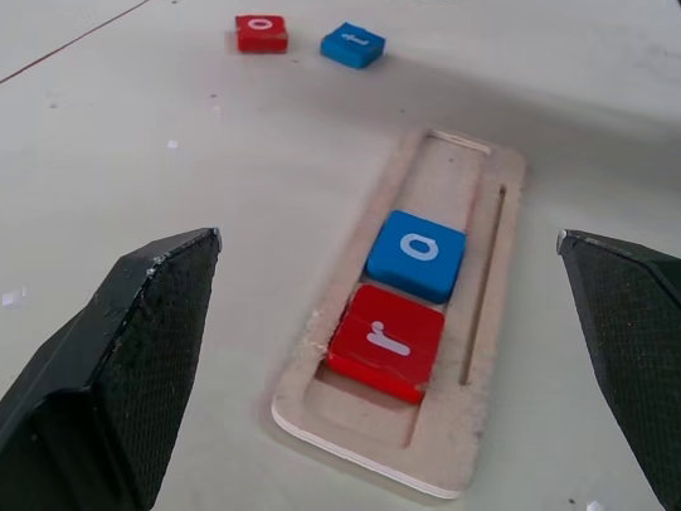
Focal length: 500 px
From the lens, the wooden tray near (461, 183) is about 21.7 centimetres away.
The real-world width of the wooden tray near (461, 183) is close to 5.7 centimetres.
